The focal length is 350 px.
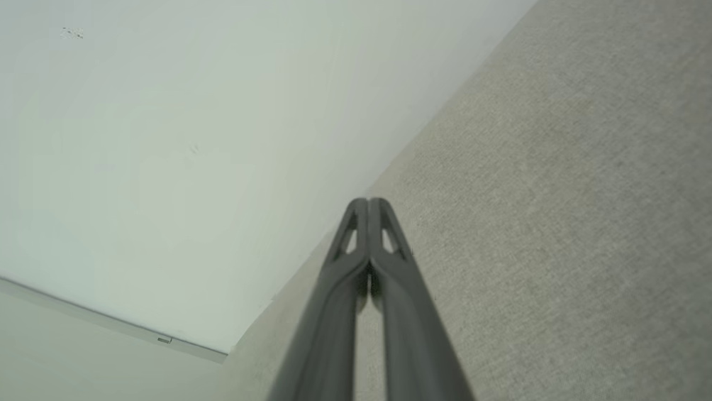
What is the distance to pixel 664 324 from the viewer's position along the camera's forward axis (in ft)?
0.435

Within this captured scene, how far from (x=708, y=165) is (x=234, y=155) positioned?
67.0 centimetres

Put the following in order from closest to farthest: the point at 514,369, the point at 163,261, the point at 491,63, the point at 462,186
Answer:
1. the point at 514,369
2. the point at 462,186
3. the point at 491,63
4. the point at 163,261

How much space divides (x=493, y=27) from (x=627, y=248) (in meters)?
0.506

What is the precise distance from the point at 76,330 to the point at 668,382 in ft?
4.008

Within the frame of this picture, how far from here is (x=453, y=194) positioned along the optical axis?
0.289 metres

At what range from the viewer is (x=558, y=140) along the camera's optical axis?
0.727 feet

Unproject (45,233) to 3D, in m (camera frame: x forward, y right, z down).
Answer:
(0.800, -0.719, 0.076)

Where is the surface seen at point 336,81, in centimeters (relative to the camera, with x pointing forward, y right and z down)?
(60.0, -3.4, -20.7)

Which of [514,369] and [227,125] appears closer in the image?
[514,369]

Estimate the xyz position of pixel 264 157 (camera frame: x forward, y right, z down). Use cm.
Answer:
(68.1, -17.8, -8.5)

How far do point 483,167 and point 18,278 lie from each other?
1171mm

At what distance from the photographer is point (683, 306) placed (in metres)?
0.129

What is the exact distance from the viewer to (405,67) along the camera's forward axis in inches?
23.06

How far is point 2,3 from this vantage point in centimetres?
53.1

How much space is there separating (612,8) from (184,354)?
124.6 centimetres

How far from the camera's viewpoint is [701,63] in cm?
16.5

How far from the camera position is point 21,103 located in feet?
2.061

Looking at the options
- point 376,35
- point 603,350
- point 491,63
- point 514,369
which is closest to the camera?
point 603,350

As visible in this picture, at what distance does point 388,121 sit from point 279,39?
23.2cm

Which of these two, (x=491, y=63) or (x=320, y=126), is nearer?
(x=491, y=63)

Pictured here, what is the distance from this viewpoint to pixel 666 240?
14.4 cm

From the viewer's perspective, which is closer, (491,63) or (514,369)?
(514,369)
